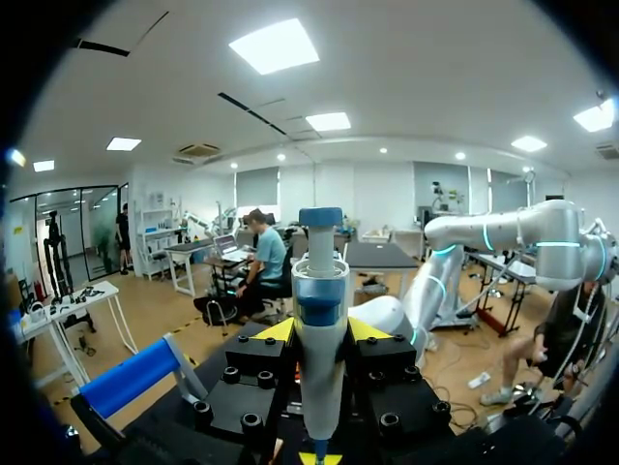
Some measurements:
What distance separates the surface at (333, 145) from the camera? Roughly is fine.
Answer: Roughly 384 centimeters.
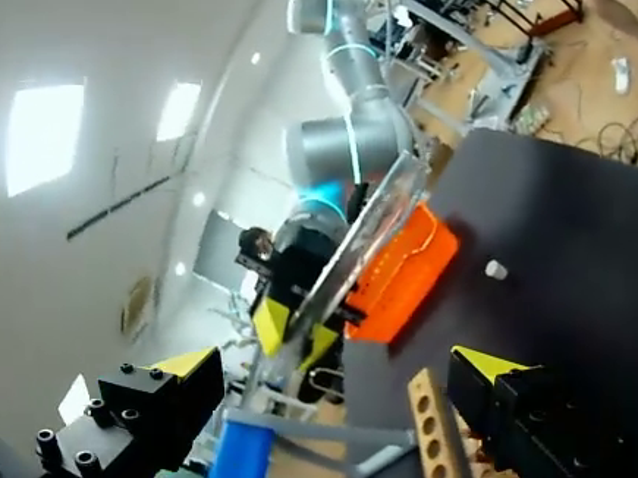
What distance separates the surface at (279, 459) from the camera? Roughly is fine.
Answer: Roughly 322 centimeters.
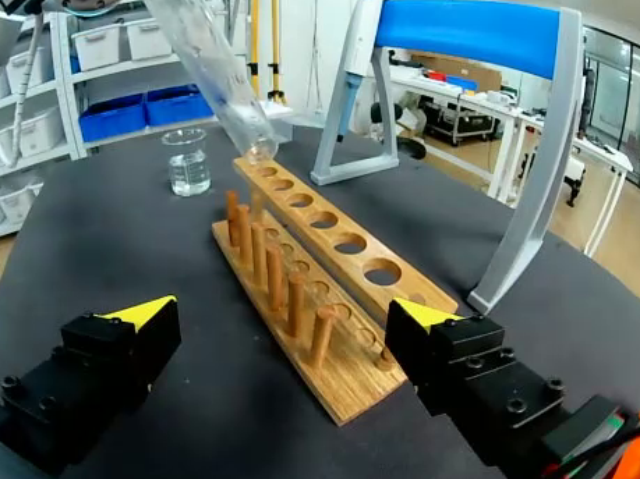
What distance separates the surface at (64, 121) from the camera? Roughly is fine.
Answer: Roughly 111 centimeters.
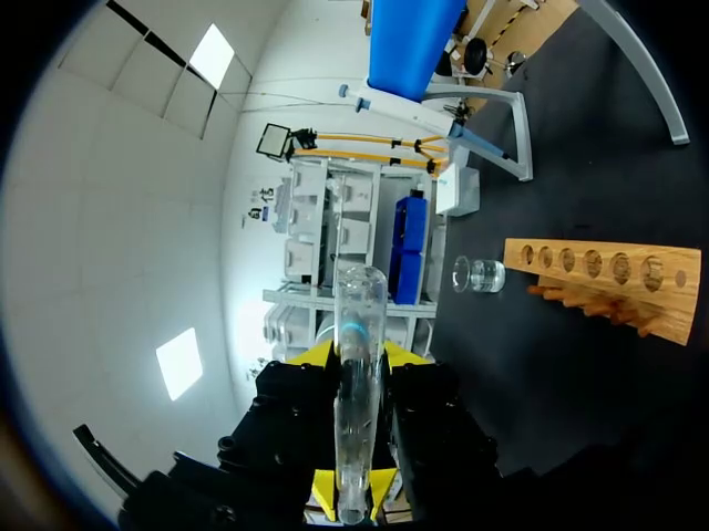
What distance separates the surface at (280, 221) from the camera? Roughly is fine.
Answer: Roughly 233 centimeters.
